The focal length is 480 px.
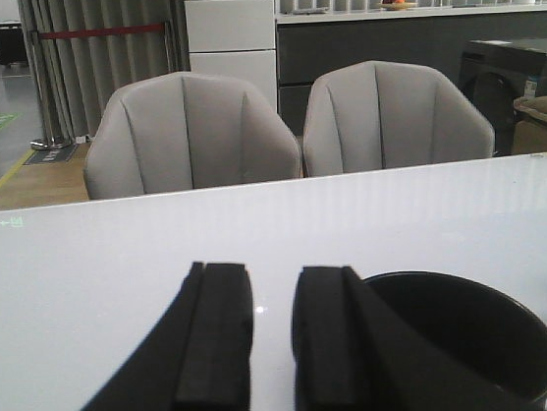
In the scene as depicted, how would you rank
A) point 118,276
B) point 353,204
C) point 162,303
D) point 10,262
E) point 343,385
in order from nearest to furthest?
point 343,385, point 162,303, point 118,276, point 10,262, point 353,204

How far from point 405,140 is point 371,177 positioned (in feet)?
1.24

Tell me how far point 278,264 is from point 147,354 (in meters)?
0.58

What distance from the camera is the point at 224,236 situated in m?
0.74

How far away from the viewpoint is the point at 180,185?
3.935ft

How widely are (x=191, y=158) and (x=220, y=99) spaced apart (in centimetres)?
16.4

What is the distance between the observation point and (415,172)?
3.145ft

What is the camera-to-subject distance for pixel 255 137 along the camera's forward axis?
115.8cm

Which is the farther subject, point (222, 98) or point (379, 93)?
point (379, 93)

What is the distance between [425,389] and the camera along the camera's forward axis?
71 mm

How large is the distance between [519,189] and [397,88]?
501 millimetres

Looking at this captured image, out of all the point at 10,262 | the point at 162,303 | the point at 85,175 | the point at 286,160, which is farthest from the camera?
the point at 286,160

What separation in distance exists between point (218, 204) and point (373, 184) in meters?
0.30

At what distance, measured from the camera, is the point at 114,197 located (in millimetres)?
1074

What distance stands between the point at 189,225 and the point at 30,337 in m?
0.30

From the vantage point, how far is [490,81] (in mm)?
2190

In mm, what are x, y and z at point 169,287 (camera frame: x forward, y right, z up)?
(618, -132, -104)

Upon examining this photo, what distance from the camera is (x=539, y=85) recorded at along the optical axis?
1.91 meters

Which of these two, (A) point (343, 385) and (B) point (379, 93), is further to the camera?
(B) point (379, 93)

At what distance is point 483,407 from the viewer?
6.7 cm

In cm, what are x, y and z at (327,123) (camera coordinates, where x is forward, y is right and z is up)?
(119.9, 13.5, 20.6)

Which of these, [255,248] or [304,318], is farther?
[255,248]

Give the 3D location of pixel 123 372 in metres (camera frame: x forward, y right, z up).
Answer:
(0.078, -0.024, -0.026)
